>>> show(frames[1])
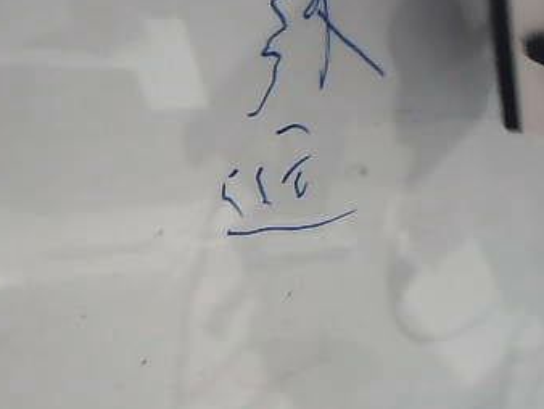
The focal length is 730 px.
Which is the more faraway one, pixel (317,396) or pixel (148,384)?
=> pixel (317,396)
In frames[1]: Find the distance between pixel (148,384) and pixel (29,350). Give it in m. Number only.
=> 0.072
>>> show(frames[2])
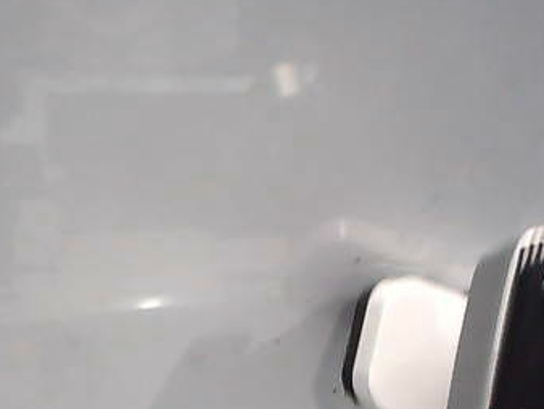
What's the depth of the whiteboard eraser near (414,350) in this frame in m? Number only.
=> 0.382
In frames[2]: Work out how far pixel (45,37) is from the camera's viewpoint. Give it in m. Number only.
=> 0.276
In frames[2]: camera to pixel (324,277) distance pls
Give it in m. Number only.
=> 0.355
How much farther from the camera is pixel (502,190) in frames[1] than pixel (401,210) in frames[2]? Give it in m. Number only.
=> 0.125
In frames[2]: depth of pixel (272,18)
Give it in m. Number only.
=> 0.305
